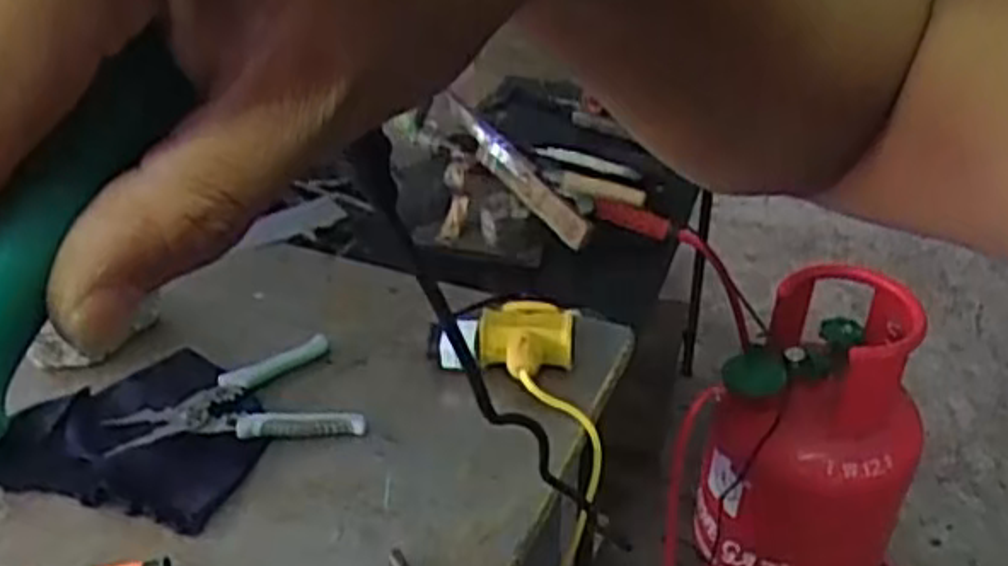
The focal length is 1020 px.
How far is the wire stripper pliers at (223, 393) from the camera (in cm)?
84.0
